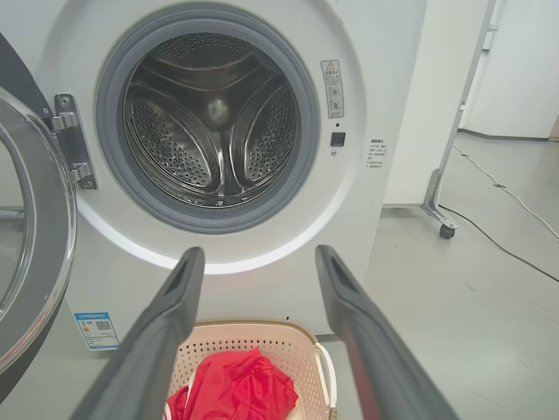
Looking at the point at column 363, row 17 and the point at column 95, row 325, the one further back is the point at column 95, row 325.
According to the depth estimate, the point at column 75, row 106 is 38 cm from the camera.
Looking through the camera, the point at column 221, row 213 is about 51 cm away.
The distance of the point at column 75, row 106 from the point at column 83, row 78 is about 4 cm.
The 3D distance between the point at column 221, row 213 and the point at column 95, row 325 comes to 36 cm.
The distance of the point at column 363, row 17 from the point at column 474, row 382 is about 76 cm.
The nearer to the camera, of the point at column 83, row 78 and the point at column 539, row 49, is the point at column 83, row 78.
